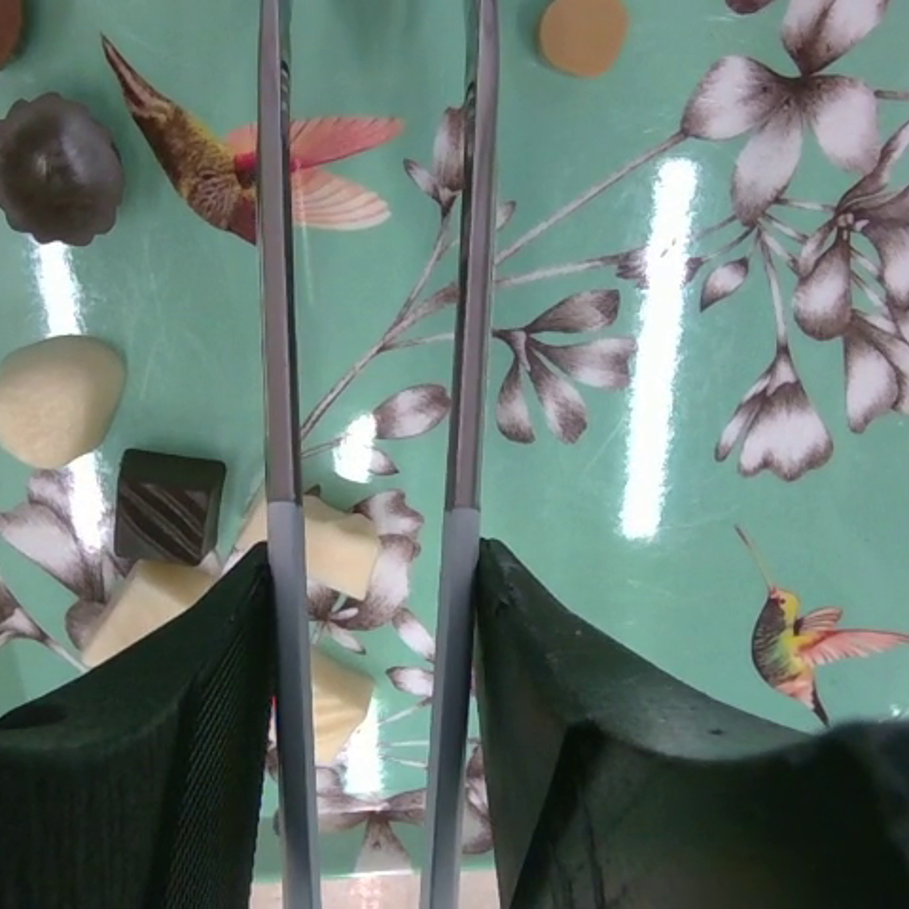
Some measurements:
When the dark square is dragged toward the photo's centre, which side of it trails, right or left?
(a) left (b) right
a
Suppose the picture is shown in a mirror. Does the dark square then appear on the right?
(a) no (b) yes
b
